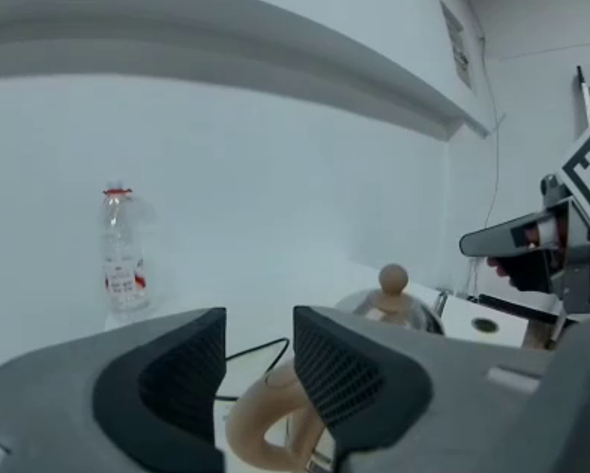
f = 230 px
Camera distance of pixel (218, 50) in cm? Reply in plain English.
Pixel (218, 50) sits 45.4 cm from the camera.
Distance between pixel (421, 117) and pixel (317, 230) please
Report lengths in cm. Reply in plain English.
The vector from pixel (421, 117) to pixel (317, 230) has a length of 90.4 cm.
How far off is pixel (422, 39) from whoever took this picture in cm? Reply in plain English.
The range from the camera to pixel (422, 39) is 73.1 cm.
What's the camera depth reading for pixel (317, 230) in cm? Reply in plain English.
The estimated depth of pixel (317, 230) from the camera is 76.3 cm.
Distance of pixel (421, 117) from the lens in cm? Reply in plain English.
The camera sees pixel (421, 117) at a depth of 105.7 cm.
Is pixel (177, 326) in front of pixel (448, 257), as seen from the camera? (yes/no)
yes
